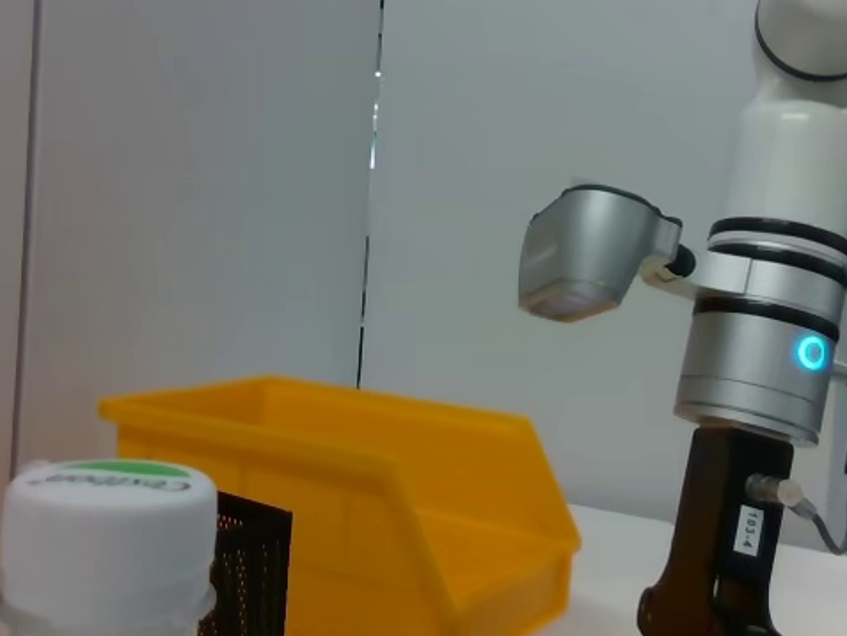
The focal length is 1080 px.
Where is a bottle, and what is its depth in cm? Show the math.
Position in the image: (105, 596)
Opposite edges: (2, 570), (208, 570)
Span in pixels = 208 - 2 = 206 px
True span ≈ 3.0 cm
Depth = focal length * true span / span in pixels = 1080 * 3.0 / 206 = 15.7 cm
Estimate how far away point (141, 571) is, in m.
0.16
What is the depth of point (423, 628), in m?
0.47
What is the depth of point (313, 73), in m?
0.89
